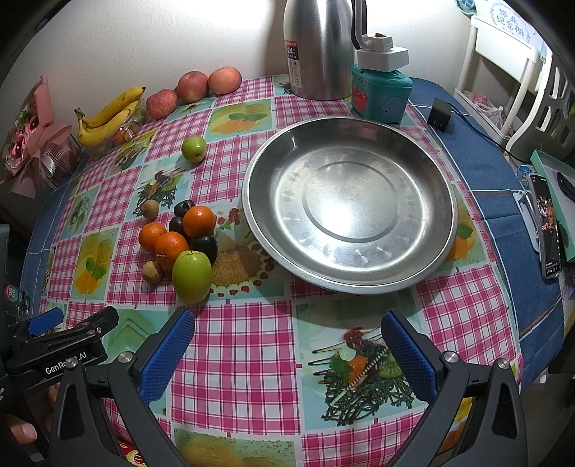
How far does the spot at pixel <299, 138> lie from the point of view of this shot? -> Approximately 26.1 cm
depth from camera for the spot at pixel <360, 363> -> Approximately 15.8 cm
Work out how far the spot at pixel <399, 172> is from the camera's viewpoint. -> Approximately 24.4 cm
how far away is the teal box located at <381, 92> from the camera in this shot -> Approximately 23.1 cm
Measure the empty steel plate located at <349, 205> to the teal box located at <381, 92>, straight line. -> Approximately 18.2 cm
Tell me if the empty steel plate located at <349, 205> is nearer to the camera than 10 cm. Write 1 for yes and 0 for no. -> 0
